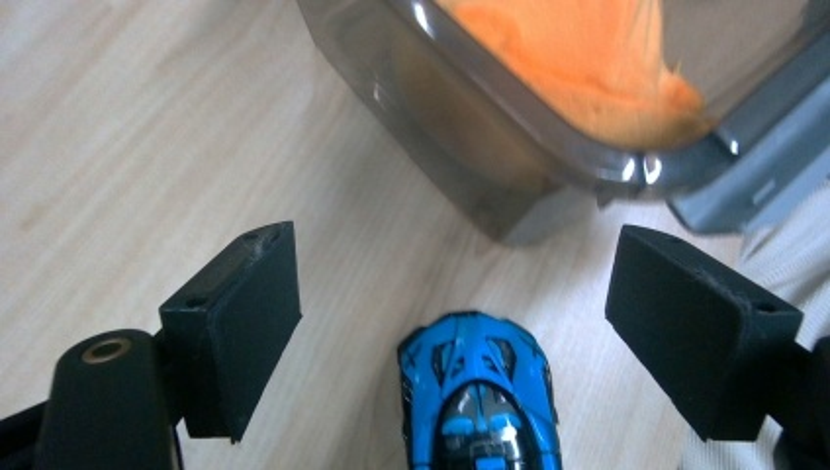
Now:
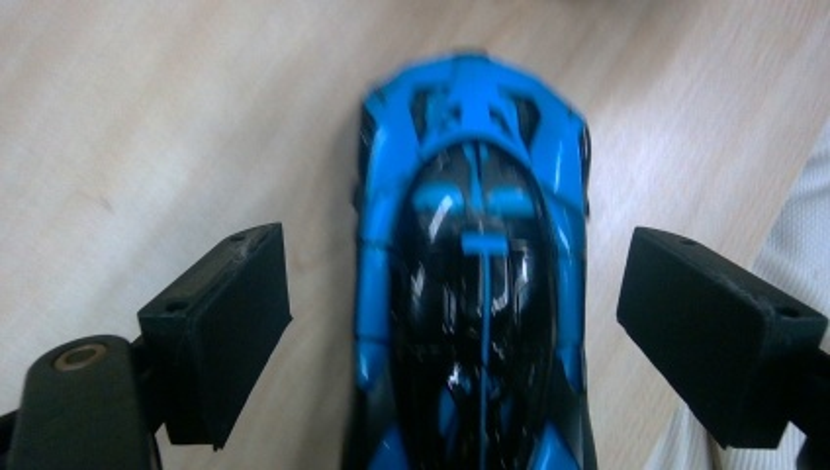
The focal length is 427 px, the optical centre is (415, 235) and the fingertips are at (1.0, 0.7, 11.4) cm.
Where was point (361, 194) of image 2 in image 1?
[408, 429]
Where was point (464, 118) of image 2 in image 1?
[467, 366]
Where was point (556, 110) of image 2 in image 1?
[526, 350]
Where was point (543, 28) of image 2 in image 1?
[511, 271]
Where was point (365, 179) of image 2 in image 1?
[408, 417]
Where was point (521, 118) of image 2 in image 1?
[504, 354]
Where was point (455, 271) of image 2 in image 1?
out of view
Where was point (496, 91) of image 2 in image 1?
[485, 340]
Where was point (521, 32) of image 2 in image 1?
[497, 277]
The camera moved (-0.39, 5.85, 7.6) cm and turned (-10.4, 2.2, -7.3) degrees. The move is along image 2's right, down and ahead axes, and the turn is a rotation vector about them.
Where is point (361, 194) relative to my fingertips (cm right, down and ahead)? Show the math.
Same point in image 1: (408, 429)
Lens distortion: small
With the camera's turn undone = (408, 429) rotated by (10.4, -2.2, 7.3) degrees = (374, 339)
Parallax in y = 339 - 194 = 145 px
Pixels from centre = 339 - 235 = 104 px
Depth = (focal length * move down - pixels from centre * move ahead) / parallax = (427 * 5.85 - 104 * 7.6) / 145 = (2497.95 - 790.4) / 145 = 1707.55 / 145 = 11.8 cm
Right of the camera = (x - centre x) * depth / focal length = (361 - 415) * 11.8 / 427 = -1.5 cm
Down from the camera = (y - centre y) * depth / focal length = (194 - 235) * 11.8 / 427 = -1.1 cm
From the fingertips = (right, down, depth) - fingertips = (-1.5, -1.1, 11.8) - (1.0, 0.7, 11.4) = (-2.5, -1.8, 0.4) cm
Is that point where the fingertips would close? maybe
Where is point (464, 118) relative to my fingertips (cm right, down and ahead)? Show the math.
Same point in image 1: (467, 366)
Lens distortion: small
With the camera's turn undone = (467, 366) rotated by (10.4, -2.2, 7.3) degrees = (437, 289)
Parallax in y = 289 - 118 = 171 px
Pixels from centre = 289 - 235 = 54 px
Depth = (focal length * move down - pixels from centre * move ahead) / parallax = (427 * 5.85 - 54 * 7.6) / 171 = (2497.95 - 410.4) / 171 = 2087.55 / 171 = 12.2 cm
Right of the camera = (x - centre x) * depth / focal length = (464 - 415) * 12.2 / 427 = 1.4 cm
Down from the camera = (y - centre y) * depth / focal length = (118 - 235) * 12.2 / 427 = -3.3 cm
From the fingertips = (right, down, depth) - fingertips = (1.4, -3.3, 12.2) - (1.0, 0.7, 11.4) = (0.4, -4.0, 0.8) cm
Is that point where the fingertips would close? no
